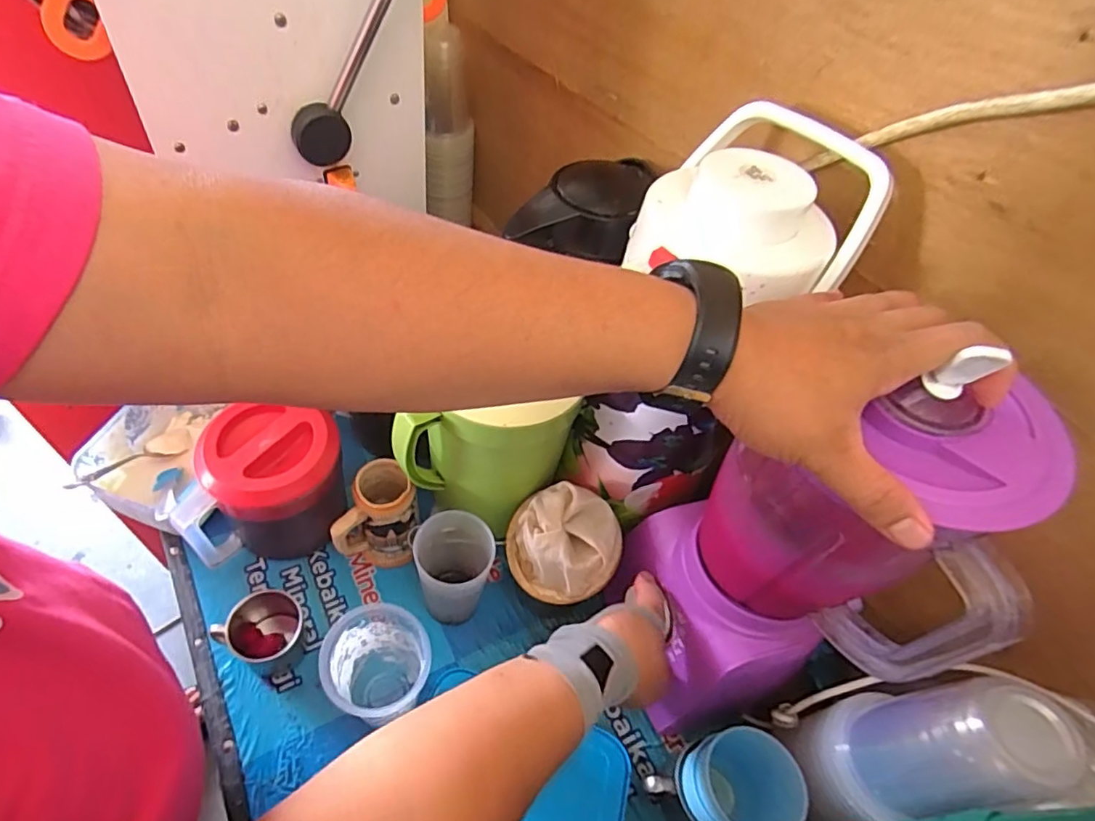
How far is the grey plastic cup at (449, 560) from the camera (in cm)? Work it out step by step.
Edges: (452, 509), (452, 624)
Actual size: about 11.7 cm
Size in pixels = 624 - 509 = 115 px
Focal length: about 580 px
Depth = focal length * actual size / size in pixels = 580 * 11.7 / 115 = 59.0 cm
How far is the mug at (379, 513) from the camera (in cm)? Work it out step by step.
Edges: (381, 458), (381, 567)
Actual size: about 11.9 cm
Size in pixels = 567 - 458 = 109 px
Depth = focal length * actual size / size in pixels = 580 * 11.9 / 109 = 63.3 cm
